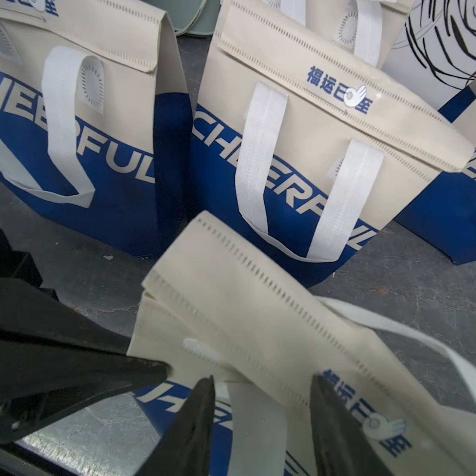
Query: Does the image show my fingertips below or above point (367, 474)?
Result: above
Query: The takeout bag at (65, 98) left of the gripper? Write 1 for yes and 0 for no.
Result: 1
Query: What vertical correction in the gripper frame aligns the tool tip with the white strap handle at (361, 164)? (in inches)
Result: up: 1.9
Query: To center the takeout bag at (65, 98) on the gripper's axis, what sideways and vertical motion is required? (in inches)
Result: left: 5.0 and up: 3.4
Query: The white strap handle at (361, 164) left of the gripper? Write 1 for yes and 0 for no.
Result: 0
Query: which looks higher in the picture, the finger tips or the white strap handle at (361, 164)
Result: the white strap handle at (361, 164)
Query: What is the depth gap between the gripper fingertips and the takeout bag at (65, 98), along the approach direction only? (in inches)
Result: 4.8
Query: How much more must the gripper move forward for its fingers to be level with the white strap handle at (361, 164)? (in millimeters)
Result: 126
